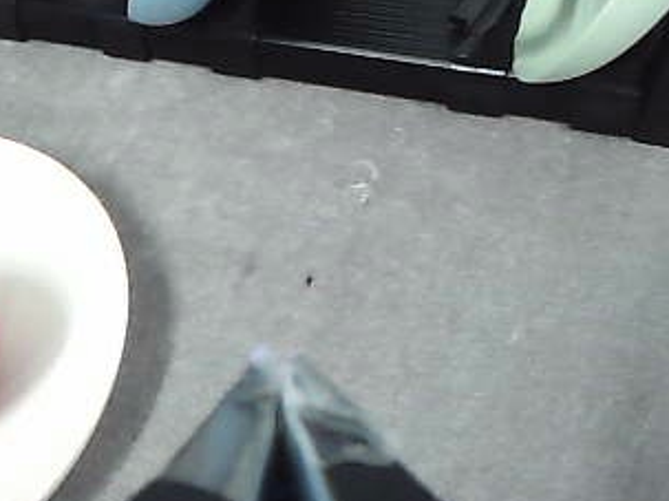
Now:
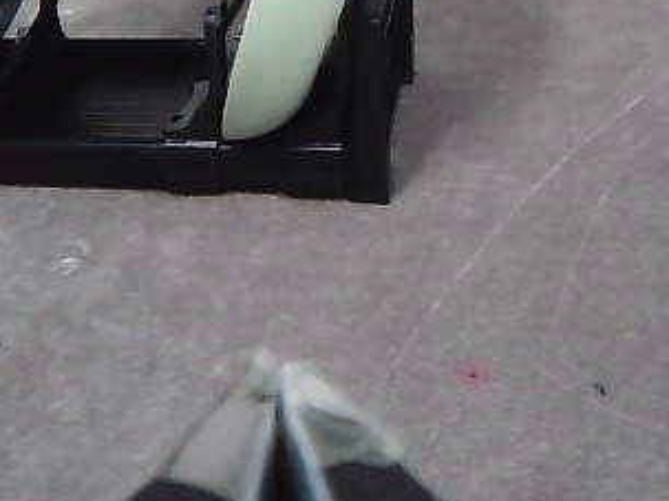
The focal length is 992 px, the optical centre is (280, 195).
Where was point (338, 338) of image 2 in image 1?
[628, 314]
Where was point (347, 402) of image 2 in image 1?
[640, 390]
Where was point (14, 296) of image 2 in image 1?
[317, 224]
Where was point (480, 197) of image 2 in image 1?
out of view
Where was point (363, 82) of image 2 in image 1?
out of view
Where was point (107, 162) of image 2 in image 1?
[390, 74]
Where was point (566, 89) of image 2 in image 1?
out of view
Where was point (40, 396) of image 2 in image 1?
[358, 343]
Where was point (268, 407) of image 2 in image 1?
on the gripper
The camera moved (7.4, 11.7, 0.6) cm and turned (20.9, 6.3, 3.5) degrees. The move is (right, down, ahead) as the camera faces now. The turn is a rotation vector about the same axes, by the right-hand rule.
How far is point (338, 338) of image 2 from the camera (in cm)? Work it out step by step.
In image 1: (628, 314)
Lens distortion: small
Corrected for the turn = (628, 314) rotated by (-20.9, -6.3, -3.5) degrees = (560, 684)
Disparity in y = 684 − 338 = 346 px
Pixels from centre = 684 − 195 = 489 px
Depth = (focal length × move down − pixels from centre × move ahead) / disparity = (992 × 11.7 − 489 × 0.6) / 346 = (11606.4 − 293.4) / 346 = 11313 / 346 = 32.7 cm
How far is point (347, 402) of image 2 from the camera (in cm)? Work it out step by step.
In image 1: (640, 390)
Lens distortion: small
Corrected for the turn = (640, 390) rotated by (-20.9, -6.3, -3.5) degrees = (587, 776)
Disparity in y = 776 − 402 = 374 px
Pixels from centre = 776 − 195 = 581 px
Depth = (focal length × move down − pixels from centre × move ahead) / disparity = (992 × 11.7 − 581 × 0.6) / 374 = (11606.4 − 348.6) / 374 = 11257.8 / 374 = 30.1 cm
